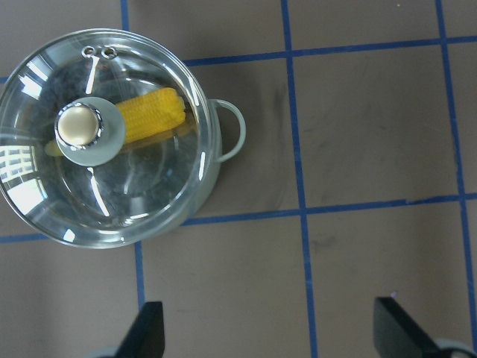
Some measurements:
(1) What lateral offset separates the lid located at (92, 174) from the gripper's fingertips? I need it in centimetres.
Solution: Left 20.7 cm.
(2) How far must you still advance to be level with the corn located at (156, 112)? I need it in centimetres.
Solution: 26.4 cm.
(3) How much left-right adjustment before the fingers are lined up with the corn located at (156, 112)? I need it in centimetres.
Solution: Left 11.3 cm.
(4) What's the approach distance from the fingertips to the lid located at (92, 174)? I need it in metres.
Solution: 0.297 m.
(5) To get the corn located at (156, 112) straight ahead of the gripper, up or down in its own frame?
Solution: Up.
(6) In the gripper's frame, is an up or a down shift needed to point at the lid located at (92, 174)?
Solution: Up.
